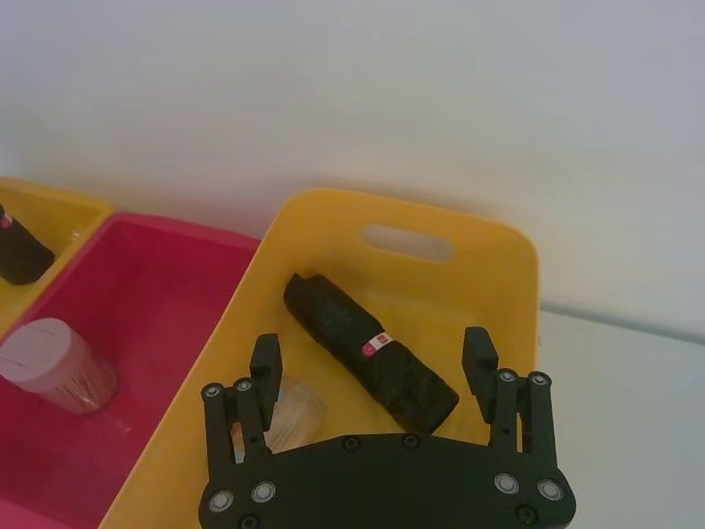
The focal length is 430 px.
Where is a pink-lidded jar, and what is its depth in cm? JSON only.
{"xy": [47, 360], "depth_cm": 30.1}
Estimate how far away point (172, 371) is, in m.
0.38
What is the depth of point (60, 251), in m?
0.46
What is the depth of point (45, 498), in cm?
32.1
